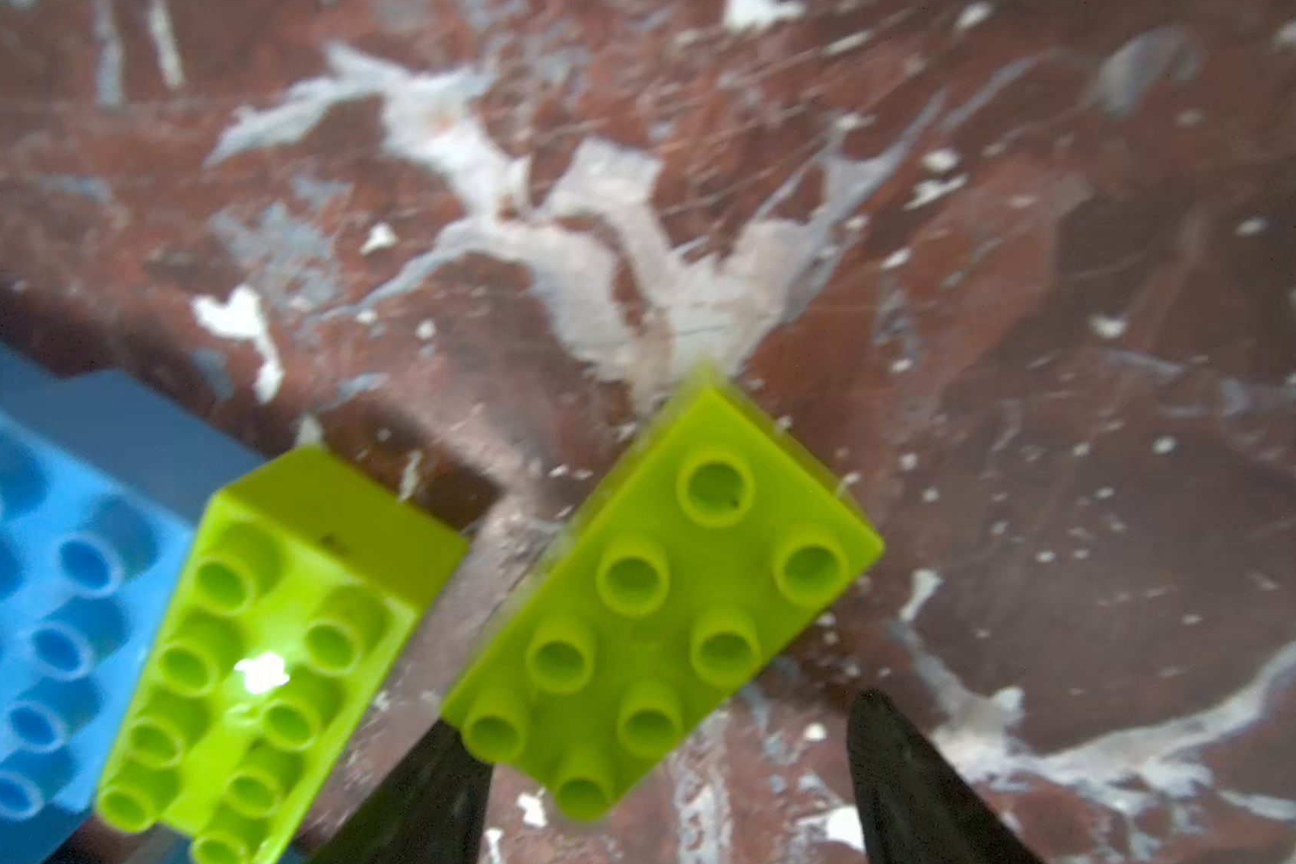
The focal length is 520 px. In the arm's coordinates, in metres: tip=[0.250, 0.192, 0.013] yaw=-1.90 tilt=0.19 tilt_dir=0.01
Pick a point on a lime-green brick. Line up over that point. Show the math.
Lime-green brick: at (316, 574)
Where the gripper would land: (661, 686)
Offset right in the picture: about -0.049 m
Offset up in the picture: about 0.034 m
Picture right, in the arm's axes = (cos(yaw), sin(yaw)) = (cos(-1.90), sin(-1.90)) = (-0.323, -0.946)
Picture up, in the arm's axes = (-sin(yaw), cos(yaw)) = (0.946, -0.323)
Move = offset right * picture right + offset up * picture up = -0.049 * (-0.323, -0.946) + 0.034 * (0.946, -0.323) = (0.048, 0.035) m
Target = tip + move = (0.250, 0.192) + (0.048, 0.035) = (0.298, 0.227) m
Distance to move = sqrt(0.048^2 + 0.035^2) = 0.059 m
Lined up to begin with (within 0.02 m)? 0.059 >= 0.02, so no
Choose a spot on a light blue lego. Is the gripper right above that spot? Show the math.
Light blue lego: at (88, 469)
Where the gripper would land: (661, 686)
Offset right in the picture: about -0.078 m
Offset up in the picture: about 0.048 m
Picture right, in the arm's axes = (cos(yaw), sin(yaw)) = (cos(-1.90), sin(-1.90)) = (-0.323, -0.946)
Picture up, in the arm's axes = (-sin(yaw), cos(yaw)) = (0.946, -0.323)
Move = offset right * picture right + offset up * picture up = -0.078 * (-0.323, -0.946) + 0.048 * (0.946, -0.323) = (0.071, 0.058) m
Target = tip + move = (0.250, 0.192) + (0.071, 0.058) = (0.321, 0.250) m
Distance to move = sqrt(0.071^2 + 0.058^2) = 0.092 m
Lined up (within 0.02 m)? 0.092 >= 0.02, so no
